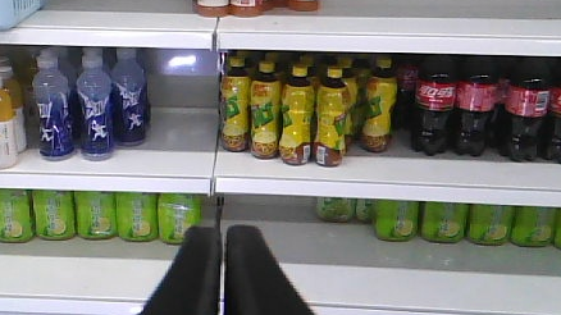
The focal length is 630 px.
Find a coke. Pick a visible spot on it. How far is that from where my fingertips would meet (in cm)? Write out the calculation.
Where the fingertips would meet: at (220, 274), depth ≈ 12.0 cm
Coke: at (436, 86), depth ≈ 129.0 cm
Ahead = object depth - fingertip depth = 129.0 - 12.0 = 117.0 cm
Right of the fingertips ≈ 44.0 cm
Down from the fingertips ≈ -9.3 cm
Total distance = √(ahead² + right² + down²) = √(117.0² + 44.0² + (-9.3)²) = 125.3 cm
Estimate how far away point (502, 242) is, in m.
1.46
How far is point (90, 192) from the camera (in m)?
1.27
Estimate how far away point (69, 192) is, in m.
1.29
